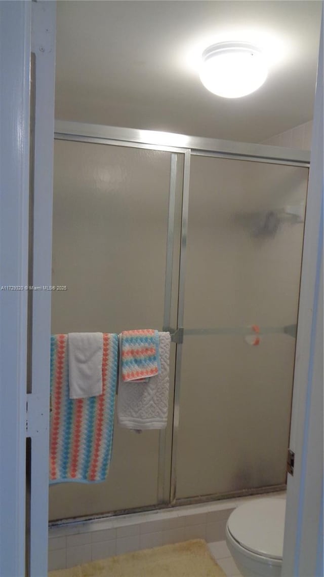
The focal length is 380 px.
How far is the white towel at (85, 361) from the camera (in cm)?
159.6
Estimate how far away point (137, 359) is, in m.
1.681
